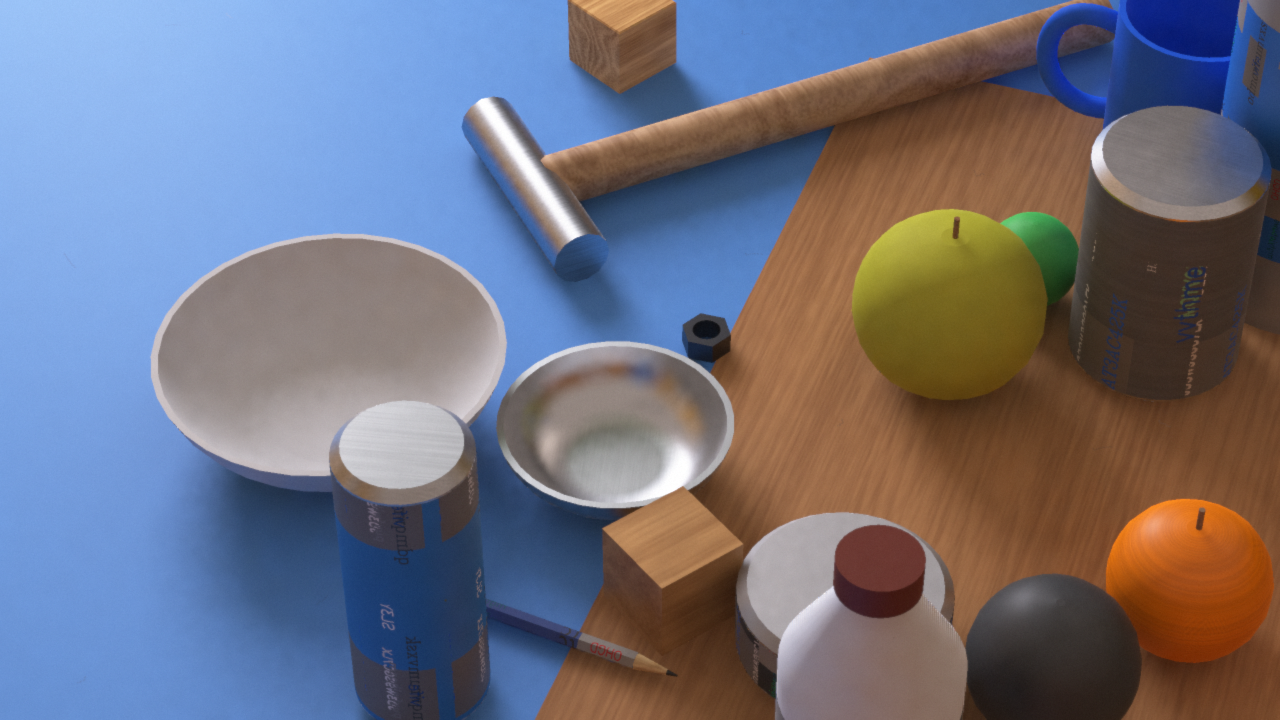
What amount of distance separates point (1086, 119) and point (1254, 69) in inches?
7.44

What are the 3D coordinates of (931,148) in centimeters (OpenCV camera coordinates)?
(13.9, -10.1, 136.4)

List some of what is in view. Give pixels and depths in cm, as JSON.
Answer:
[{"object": "bowl", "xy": [614, 427], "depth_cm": 122.1}, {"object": "hammer", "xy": [732, 129], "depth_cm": 134.3}]

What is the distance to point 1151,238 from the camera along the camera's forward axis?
1172 mm

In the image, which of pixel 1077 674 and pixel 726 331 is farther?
pixel 726 331

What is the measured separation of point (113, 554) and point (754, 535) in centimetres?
26.3

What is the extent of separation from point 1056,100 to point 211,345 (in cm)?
43.3

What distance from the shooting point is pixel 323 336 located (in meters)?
1.260

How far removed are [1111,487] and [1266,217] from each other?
5.45 inches

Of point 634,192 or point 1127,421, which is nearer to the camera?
point 1127,421

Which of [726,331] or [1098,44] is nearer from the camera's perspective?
[726,331]

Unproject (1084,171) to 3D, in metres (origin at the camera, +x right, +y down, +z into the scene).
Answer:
(0.209, -0.089, 1.350)

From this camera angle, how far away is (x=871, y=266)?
3.970ft

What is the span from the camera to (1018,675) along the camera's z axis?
1.057 metres

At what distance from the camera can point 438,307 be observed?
1.250m

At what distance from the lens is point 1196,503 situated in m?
1.114

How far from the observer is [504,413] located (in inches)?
47.04

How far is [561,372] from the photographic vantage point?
1.223 m
